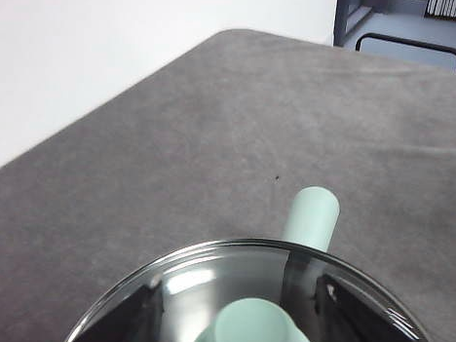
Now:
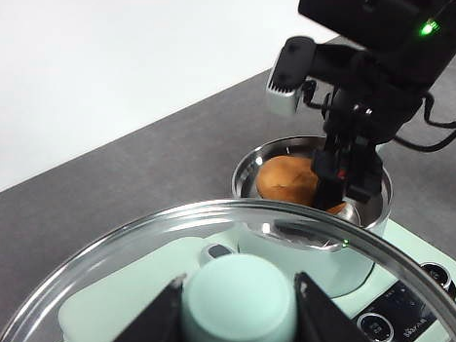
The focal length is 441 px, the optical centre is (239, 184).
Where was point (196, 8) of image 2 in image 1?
out of view
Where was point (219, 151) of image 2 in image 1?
[43, 260]
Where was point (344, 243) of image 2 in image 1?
moved
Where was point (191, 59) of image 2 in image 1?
out of view
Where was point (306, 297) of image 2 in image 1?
on the gripper
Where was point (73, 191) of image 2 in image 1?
out of view
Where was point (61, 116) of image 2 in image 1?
out of view
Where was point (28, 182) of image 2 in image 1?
out of view
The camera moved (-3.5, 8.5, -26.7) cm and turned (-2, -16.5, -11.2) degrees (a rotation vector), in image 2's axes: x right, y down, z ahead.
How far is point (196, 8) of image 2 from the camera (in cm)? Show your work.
In image 1: out of view, so can't triangulate
Estimated depth ≈ 74.0 cm
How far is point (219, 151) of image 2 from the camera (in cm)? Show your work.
In image 1: (43, 260)
Lens distortion: small
With the camera's turn undone = (43, 260) rotated by (2, 16.5, 11.2) degrees = (173, 214)
Shift in y = 214 − 151 = 63 px
Pixels from centre = 214 − 184 = 30 px
Depth = (focal length × move down − pixels from centre × move ahead) / shift = (441 × 8.5 − 30 × (-26.7)) / 63 = (3748.5 − (-801)) / 63 = 4549.5 / 63 = 72.2 cm
